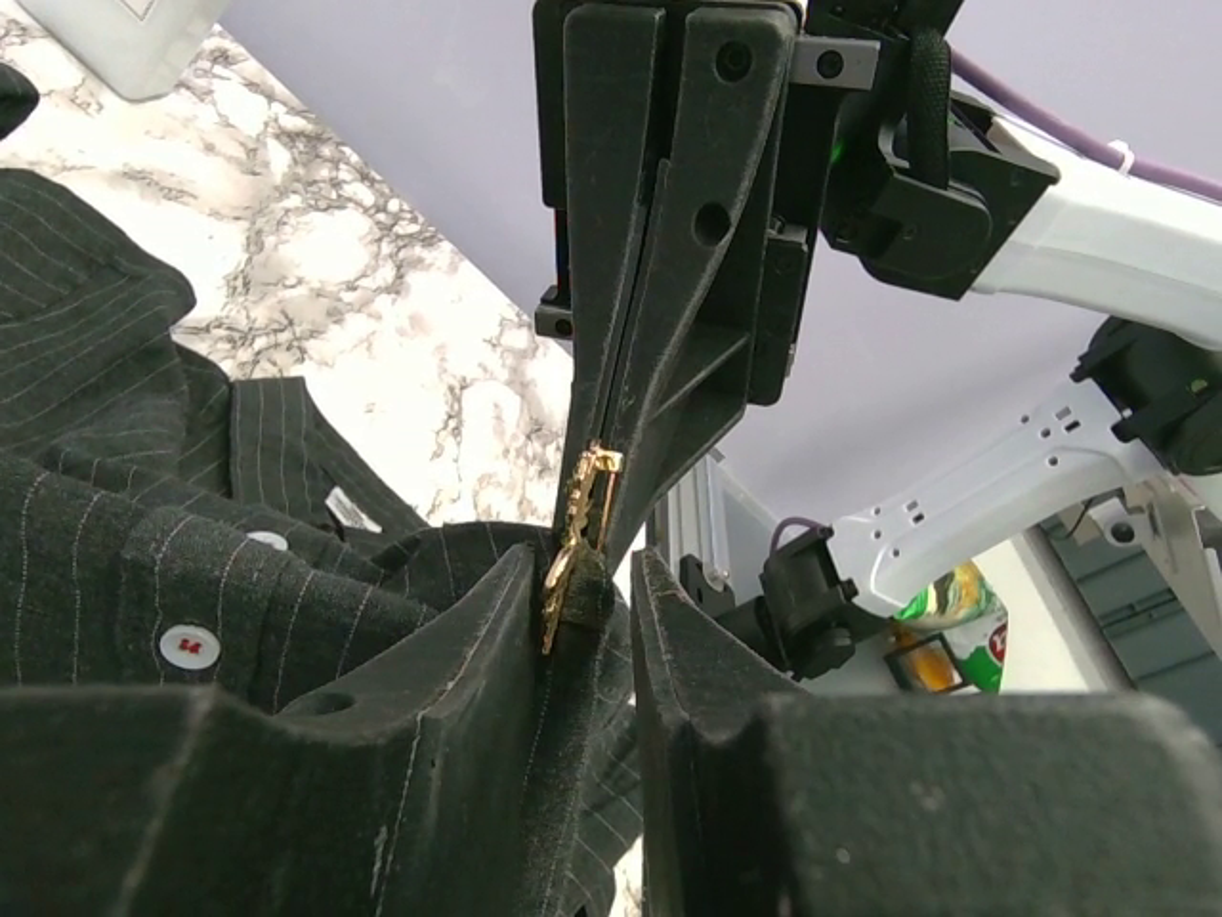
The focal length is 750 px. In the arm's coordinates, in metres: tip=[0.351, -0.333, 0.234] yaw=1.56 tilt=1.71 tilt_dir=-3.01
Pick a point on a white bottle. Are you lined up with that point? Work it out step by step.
White bottle: at (138, 42)
Going straight down, the gripper lands at: (583, 561)
Gap right in the picture ≈ -0.205 m
Gap up in the picture ≈ 0.364 m
Picture right, in the arm's axes = (cos(yaw), sin(yaw)) = (cos(1.56), sin(1.56)) = (0.011, 1.000)
Picture up, in the arm's axes = (-sin(yaw), cos(yaw)) = (-1.000, 0.011)
Move = gap right × picture right + gap up × picture up = -0.205 × (0.011, 1.000) + 0.364 × (-1.000, 0.011) = (-0.366, -0.201) m
New position = tip + move = (0.351, -0.333) + (-0.366, -0.201) = (-0.015, -0.534) m
Distance to move = √((-0.366)² + (-0.201)²) = 0.418 m
Lined up (within 0.02 m)? 0.418 ≥ 0.02, so no
